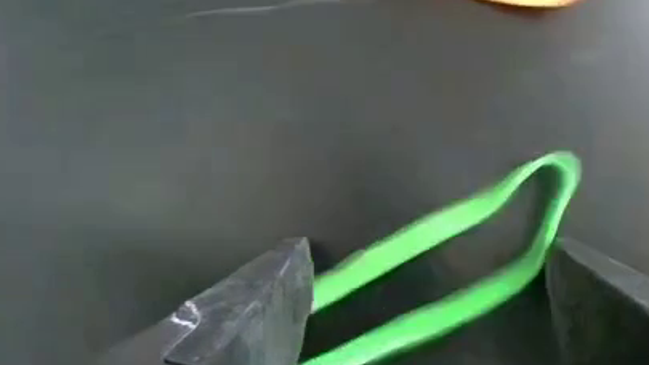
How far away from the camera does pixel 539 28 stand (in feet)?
0.374

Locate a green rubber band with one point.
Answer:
(439, 276)

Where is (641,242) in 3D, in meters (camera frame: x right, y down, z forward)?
(0.070, 0.013, 0.107)

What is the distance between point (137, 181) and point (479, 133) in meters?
0.077

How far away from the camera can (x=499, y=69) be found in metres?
0.114

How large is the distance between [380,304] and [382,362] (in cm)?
1.2

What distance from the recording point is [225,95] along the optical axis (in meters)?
0.121

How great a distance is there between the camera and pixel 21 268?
4.78 inches

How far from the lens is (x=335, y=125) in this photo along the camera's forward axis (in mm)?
117

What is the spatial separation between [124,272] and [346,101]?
6.1 centimetres

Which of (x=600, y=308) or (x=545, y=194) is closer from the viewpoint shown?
(x=600, y=308)

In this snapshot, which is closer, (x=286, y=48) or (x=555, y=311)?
(x=555, y=311)

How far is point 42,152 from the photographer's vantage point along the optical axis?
0.124m

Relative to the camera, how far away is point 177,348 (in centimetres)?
6.5

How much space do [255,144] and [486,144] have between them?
5.1cm

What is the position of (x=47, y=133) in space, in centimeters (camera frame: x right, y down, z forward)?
(-6.1, -1.1, 12.4)

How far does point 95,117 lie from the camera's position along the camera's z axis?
123mm

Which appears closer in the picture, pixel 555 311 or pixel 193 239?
pixel 555 311
